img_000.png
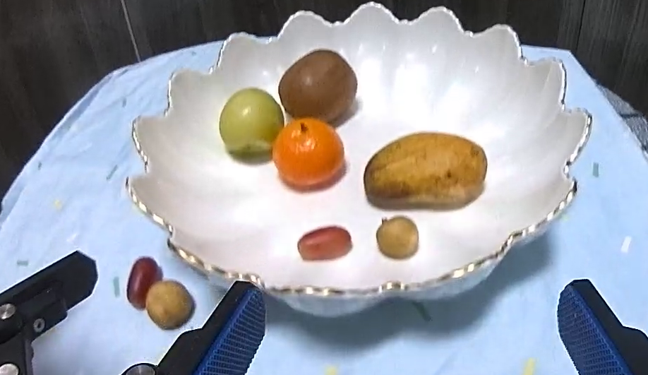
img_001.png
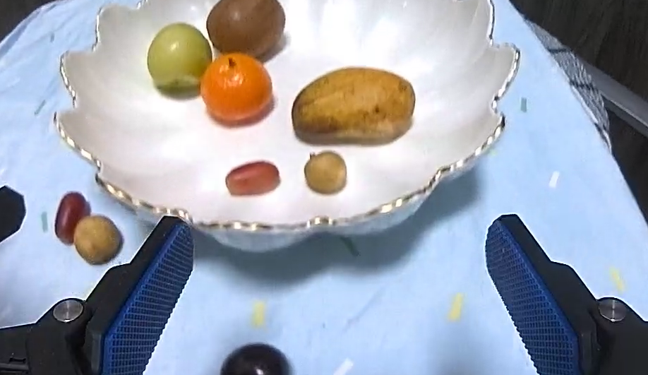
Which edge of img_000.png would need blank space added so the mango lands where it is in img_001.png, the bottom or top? bottom
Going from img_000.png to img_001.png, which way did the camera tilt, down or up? down
